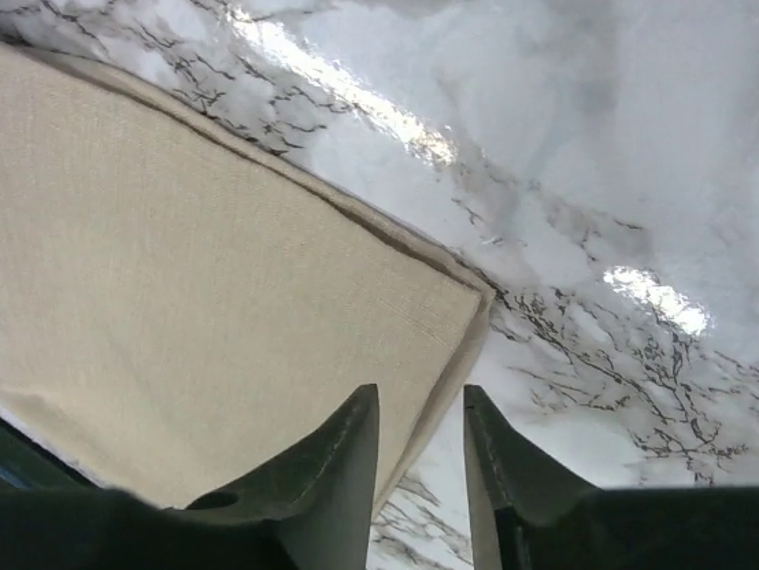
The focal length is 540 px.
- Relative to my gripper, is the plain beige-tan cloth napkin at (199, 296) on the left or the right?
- Pretty sure it's left.
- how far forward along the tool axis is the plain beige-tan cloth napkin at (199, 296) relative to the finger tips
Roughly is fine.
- The plain beige-tan cloth napkin at (199, 296): 9 cm.
